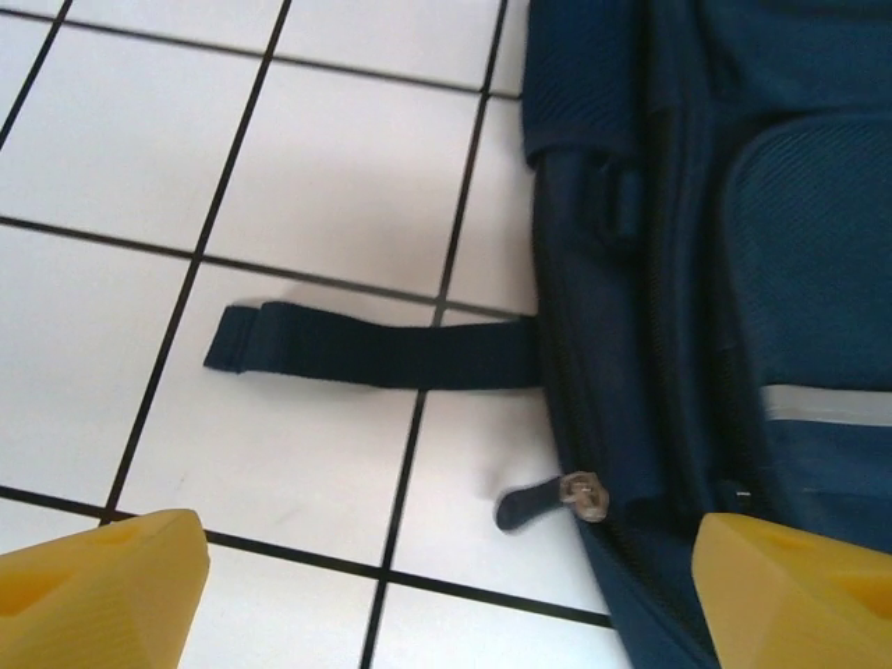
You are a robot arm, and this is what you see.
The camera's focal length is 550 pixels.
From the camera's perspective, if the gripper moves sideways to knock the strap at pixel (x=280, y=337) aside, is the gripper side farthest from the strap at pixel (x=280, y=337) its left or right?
Right
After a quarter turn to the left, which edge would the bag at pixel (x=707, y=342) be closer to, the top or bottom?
Top
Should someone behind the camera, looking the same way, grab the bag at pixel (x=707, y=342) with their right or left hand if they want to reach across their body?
Left
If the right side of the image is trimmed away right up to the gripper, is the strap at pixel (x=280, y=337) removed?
No
